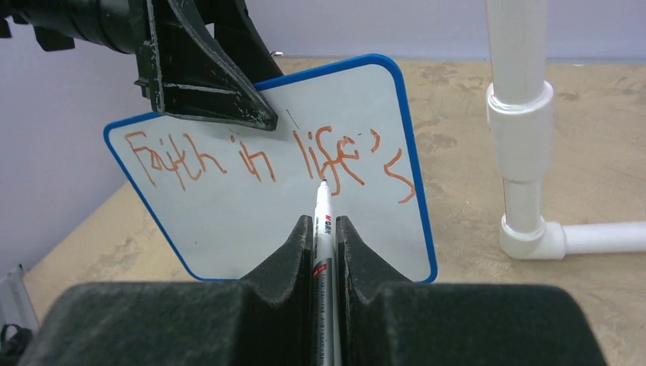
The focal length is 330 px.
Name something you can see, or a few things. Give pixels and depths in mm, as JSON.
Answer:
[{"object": "white marker", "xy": [321, 200], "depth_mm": 176}]

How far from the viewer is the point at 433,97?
51.3 centimetres

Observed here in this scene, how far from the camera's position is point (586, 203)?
321mm

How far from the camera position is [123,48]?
0.776 ft

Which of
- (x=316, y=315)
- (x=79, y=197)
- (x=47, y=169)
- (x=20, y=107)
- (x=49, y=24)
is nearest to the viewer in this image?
(x=316, y=315)

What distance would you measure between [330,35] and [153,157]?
54.9 cm

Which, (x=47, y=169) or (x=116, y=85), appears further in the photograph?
(x=116, y=85)

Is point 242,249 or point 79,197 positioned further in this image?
point 79,197

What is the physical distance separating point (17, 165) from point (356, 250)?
2.417 feet

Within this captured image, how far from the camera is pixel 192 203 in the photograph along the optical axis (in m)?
0.34

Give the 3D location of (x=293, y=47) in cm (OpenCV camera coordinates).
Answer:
(-9.1, -35.7, 84.3)

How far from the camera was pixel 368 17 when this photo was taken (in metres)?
0.64

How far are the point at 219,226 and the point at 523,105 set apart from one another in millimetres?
292

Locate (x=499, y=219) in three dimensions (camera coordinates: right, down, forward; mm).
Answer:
(178, 33, 345)

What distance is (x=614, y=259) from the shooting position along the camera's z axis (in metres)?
0.28

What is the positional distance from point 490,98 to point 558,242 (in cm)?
16.2

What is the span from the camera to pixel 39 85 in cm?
57.8

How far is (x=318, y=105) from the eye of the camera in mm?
249
